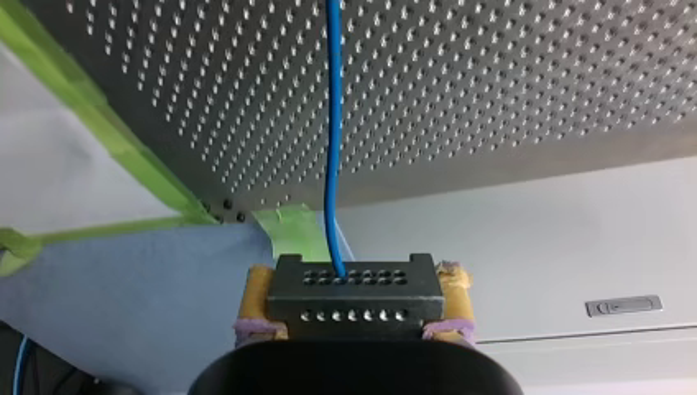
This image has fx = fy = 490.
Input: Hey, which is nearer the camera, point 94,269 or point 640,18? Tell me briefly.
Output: I'd say point 640,18.
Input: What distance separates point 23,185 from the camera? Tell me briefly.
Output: Depth: 535 mm.
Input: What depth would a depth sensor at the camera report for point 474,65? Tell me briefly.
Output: Close to 396 mm.
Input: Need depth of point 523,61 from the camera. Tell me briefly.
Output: Around 388 mm.
